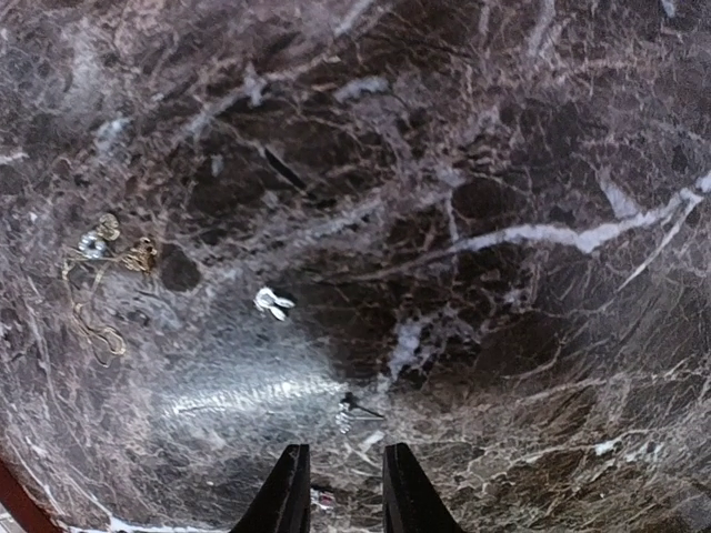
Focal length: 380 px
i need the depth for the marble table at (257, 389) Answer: The marble table at (257, 389) lies at roughly 12.4 cm from the camera.
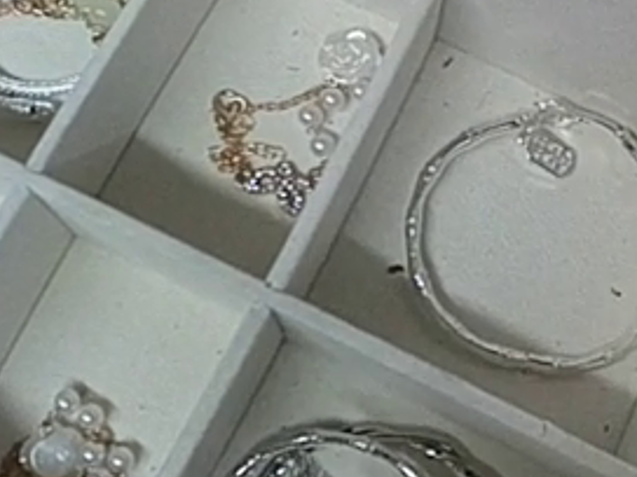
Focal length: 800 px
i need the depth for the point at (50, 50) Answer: The point at (50, 50) lies at roughly 18.9 cm from the camera.
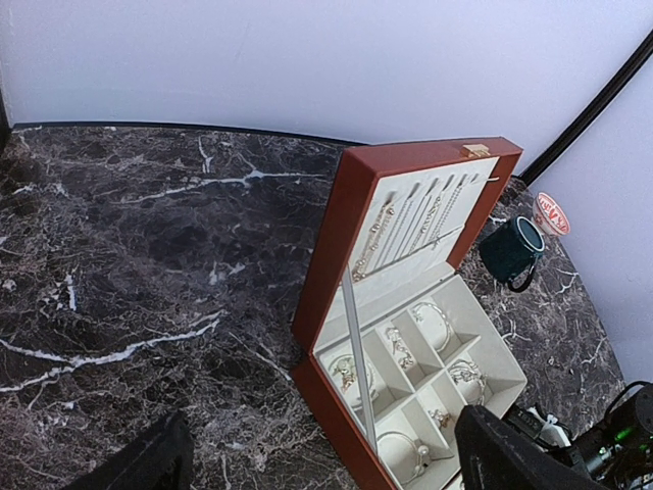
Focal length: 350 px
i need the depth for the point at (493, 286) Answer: The point at (493, 286) lies at roughly 52.0 cm from the camera.
